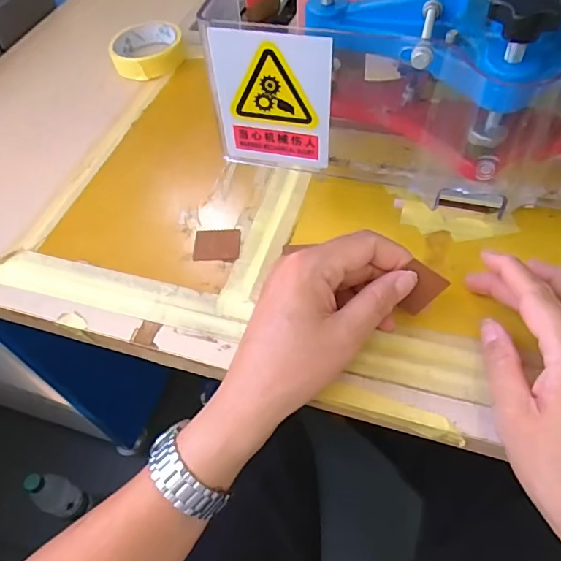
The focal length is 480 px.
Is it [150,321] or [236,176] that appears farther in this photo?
[236,176]

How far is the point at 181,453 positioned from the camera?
296 mm

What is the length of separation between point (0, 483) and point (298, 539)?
3.359 ft

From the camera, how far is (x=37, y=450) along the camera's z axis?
1303 mm

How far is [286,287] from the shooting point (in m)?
0.293

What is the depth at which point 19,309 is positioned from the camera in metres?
0.394

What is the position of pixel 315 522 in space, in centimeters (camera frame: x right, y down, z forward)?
(4.5, 31.1, 61.6)

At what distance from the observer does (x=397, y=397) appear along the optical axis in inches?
12.80

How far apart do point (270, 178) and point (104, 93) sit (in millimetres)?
287

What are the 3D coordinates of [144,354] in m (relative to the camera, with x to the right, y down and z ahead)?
(-0.104, 0.057, 0.369)

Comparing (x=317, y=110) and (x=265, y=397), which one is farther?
(x=317, y=110)

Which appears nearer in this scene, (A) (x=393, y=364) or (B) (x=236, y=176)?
(A) (x=393, y=364)

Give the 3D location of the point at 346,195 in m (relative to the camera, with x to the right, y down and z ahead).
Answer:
(0.060, -0.077, 0.433)

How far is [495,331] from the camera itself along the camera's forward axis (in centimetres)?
31.6

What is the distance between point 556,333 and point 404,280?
9.2cm

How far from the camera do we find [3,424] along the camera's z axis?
1257 millimetres

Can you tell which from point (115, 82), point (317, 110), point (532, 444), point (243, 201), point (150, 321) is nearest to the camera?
point (532, 444)

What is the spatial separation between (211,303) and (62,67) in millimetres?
446

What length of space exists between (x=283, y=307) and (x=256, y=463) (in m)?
0.341

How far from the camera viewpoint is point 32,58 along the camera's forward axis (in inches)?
24.84

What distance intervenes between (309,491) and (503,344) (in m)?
0.409

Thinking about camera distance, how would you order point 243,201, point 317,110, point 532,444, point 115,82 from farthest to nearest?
point 115,82, point 243,201, point 317,110, point 532,444

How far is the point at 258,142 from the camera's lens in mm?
359
